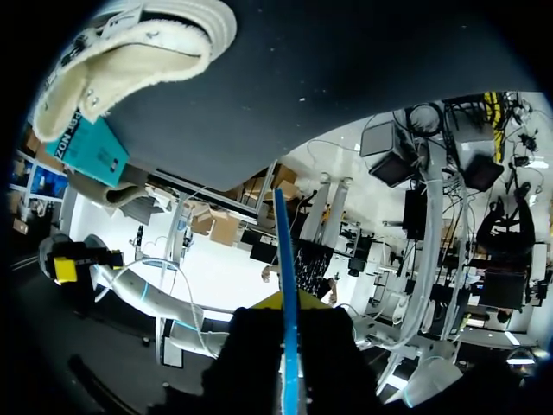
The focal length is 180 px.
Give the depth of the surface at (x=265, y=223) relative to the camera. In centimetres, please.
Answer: 295.6 cm
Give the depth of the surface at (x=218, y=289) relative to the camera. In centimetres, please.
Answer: 303.8 cm
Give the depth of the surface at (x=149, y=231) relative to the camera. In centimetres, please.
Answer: 256.2 cm
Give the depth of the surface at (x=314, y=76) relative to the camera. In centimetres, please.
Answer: 12.9 cm
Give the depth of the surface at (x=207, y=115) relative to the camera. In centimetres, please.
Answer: 22.4 cm
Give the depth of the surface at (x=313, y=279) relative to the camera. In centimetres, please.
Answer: 168.1 cm
